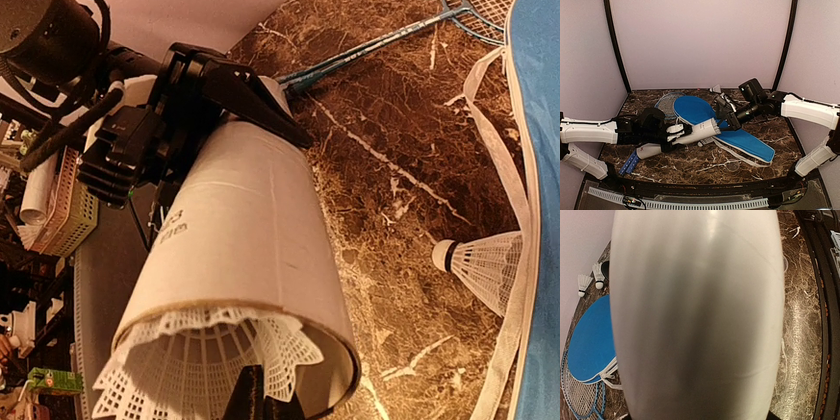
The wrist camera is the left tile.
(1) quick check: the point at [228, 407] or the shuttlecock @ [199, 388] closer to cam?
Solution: the point at [228, 407]
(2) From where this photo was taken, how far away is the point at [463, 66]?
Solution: I'd estimate 303 millimeters.
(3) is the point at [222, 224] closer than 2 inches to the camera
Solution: nope
